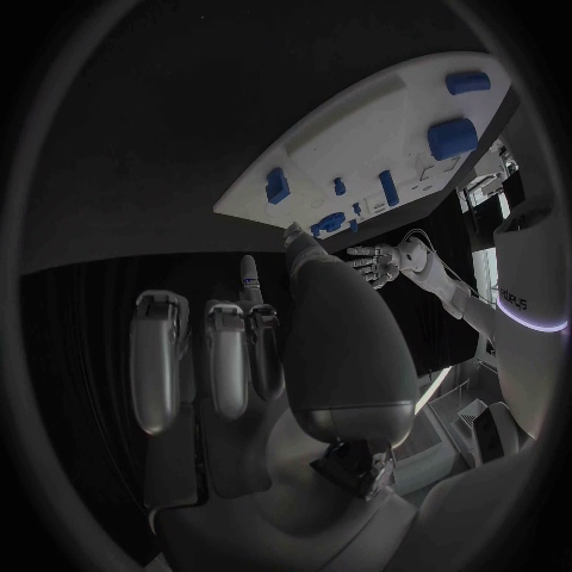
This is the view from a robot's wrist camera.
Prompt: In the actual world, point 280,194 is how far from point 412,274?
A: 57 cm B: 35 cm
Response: A: 57 cm

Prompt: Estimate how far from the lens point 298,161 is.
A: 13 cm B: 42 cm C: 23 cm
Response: A: 13 cm

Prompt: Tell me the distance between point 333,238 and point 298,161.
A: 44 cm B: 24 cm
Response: A: 44 cm

